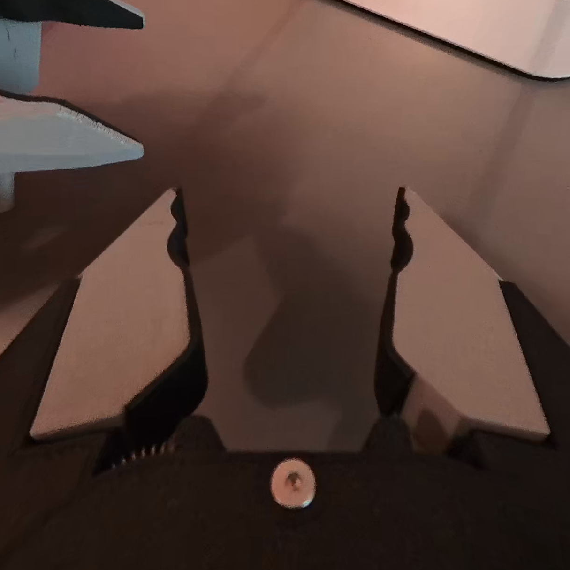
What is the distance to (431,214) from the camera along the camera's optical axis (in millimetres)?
111

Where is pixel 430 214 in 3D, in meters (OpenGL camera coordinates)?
(0.044, 0.023, -0.111)

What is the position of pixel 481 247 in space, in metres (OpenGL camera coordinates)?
(0.088, 0.019, -0.167)

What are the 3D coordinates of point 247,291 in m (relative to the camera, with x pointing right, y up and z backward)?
(-0.017, 0.000, -0.171)

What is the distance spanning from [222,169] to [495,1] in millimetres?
193

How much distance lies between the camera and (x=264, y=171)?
185 mm

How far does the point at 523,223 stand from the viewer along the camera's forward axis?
0.168 metres

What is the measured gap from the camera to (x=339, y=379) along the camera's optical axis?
15.9 centimetres

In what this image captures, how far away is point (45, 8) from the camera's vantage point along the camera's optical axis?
127 millimetres

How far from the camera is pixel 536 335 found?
0.078 meters

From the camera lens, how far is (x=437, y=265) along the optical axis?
9.4 centimetres

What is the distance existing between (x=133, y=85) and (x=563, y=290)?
243mm

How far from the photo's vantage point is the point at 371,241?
0.172m

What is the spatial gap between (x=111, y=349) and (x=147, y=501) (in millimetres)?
31

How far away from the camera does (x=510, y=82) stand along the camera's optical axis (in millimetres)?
187

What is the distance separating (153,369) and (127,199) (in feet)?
0.463
